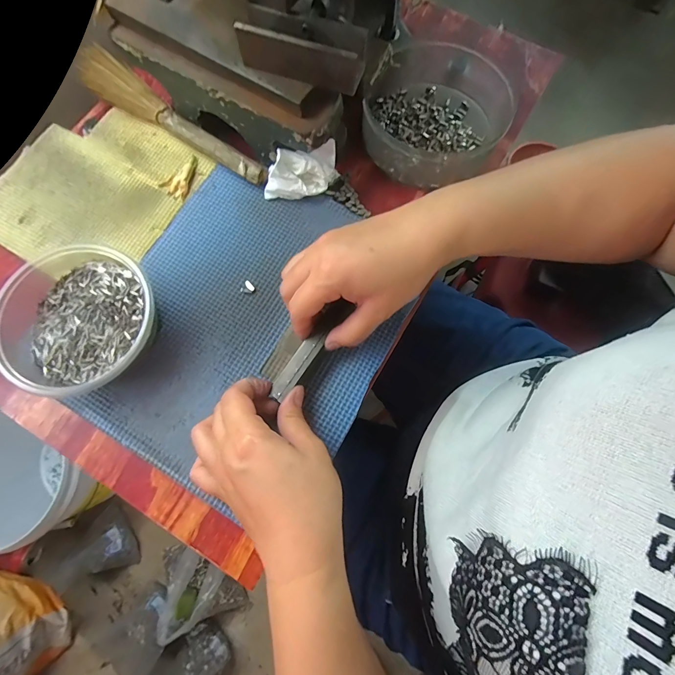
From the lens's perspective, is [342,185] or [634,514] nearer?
[634,514]

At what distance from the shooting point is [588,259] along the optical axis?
11.01 inches

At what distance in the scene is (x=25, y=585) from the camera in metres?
0.64

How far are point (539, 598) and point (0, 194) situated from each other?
0.51 meters

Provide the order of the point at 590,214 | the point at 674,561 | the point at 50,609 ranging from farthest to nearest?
the point at 50,609
the point at 590,214
the point at 674,561

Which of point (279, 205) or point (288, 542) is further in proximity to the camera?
point (279, 205)

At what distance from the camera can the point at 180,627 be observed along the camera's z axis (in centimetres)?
73.0

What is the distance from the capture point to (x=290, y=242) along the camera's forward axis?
321mm

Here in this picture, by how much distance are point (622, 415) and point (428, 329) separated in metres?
0.28

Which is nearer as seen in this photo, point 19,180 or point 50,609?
point 19,180

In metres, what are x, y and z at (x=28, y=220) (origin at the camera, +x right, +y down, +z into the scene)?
(-0.290, -0.110, 0.328)

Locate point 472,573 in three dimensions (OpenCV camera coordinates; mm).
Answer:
(70, 123, 181)

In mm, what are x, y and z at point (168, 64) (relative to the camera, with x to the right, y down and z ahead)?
(-142, -228, 292)

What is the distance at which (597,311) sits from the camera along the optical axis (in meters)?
0.61

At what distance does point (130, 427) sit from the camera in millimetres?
279

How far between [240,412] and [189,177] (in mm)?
240

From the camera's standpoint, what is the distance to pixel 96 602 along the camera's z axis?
0.76 metres

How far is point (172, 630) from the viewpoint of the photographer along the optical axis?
718 mm

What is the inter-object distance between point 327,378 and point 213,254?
155 millimetres

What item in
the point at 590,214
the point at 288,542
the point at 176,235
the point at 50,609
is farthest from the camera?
the point at 50,609

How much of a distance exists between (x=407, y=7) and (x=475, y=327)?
0.39 meters

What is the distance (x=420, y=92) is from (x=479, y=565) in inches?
16.69

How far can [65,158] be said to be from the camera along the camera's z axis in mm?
344
